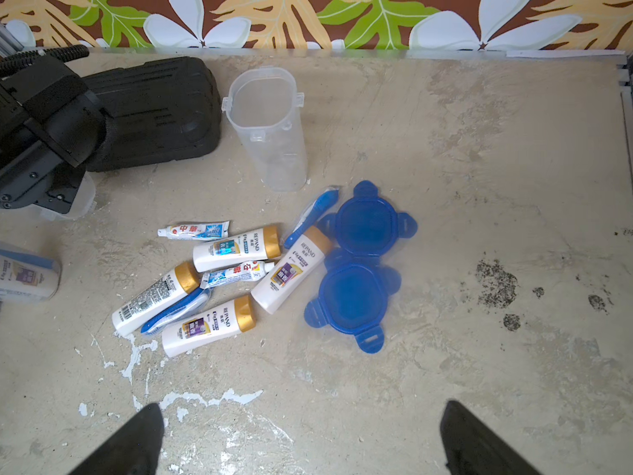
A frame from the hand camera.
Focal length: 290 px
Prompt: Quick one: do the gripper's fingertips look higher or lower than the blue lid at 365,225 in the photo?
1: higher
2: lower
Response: 2

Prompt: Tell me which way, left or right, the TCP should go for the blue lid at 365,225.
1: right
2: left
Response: 1

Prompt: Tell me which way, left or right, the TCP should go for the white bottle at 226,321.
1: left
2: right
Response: 1

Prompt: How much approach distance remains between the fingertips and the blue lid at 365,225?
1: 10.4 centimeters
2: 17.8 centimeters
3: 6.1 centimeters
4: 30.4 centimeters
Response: 4

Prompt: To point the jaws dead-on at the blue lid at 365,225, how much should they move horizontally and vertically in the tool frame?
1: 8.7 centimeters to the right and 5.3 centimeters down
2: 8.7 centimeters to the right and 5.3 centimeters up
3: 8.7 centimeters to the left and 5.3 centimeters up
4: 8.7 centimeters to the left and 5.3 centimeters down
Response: 1

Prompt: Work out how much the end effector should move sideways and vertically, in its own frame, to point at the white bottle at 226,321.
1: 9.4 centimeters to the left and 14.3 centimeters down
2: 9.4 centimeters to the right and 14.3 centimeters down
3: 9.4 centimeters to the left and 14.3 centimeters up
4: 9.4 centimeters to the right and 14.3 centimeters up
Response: 1

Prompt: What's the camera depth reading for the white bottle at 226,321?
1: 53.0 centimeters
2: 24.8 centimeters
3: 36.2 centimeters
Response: 3

